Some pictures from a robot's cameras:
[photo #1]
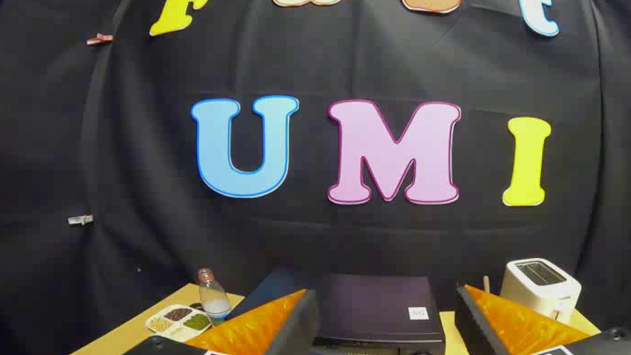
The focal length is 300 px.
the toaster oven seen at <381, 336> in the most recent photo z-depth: 34.5 centimeters.
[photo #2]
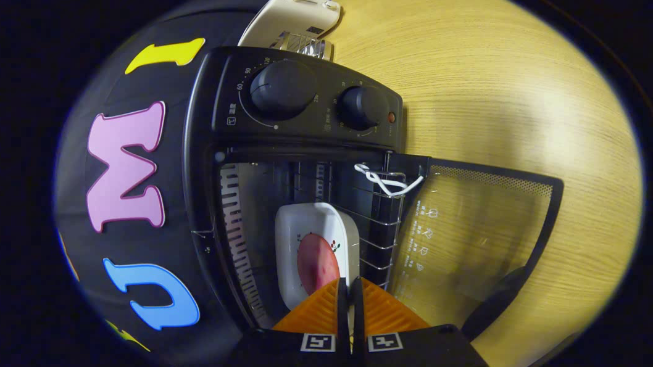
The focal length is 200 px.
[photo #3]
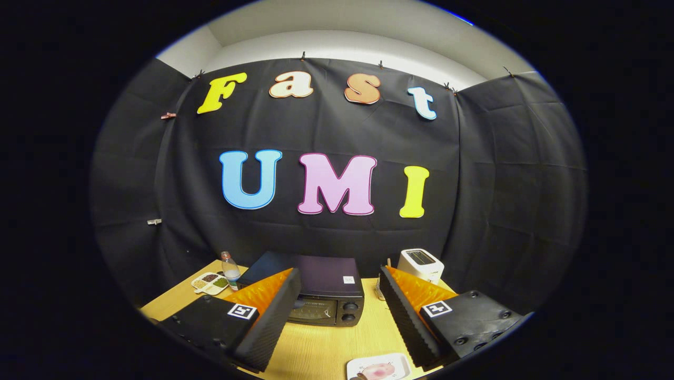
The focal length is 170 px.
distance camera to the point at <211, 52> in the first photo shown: 85.5 centimeters.
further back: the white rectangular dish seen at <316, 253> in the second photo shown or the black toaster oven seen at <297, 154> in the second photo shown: The white rectangular dish.
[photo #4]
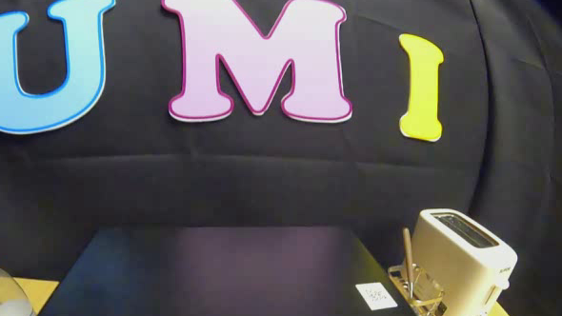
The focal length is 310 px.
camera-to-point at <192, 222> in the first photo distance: 88.0 centimeters.
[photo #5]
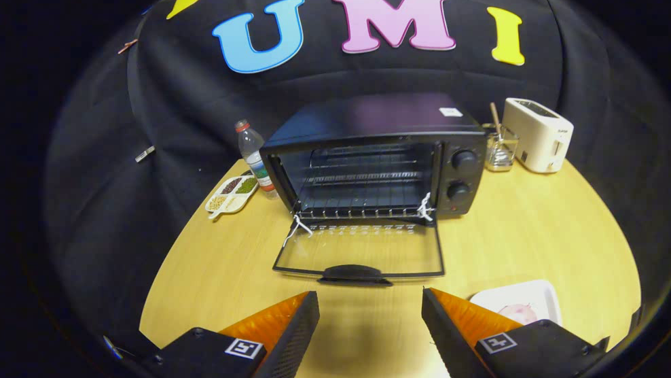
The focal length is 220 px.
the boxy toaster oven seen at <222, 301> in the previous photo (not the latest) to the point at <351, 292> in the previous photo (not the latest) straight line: 11.0 centimeters.
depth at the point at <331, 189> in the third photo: 79.1 centimeters.
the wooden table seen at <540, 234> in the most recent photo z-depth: 27.3 centimeters.
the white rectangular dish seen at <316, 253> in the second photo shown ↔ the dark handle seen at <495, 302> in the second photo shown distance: 20.9 centimeters.
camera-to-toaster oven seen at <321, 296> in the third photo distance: 33.1 centimeters.
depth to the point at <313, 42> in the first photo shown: 80.4 centimeters.
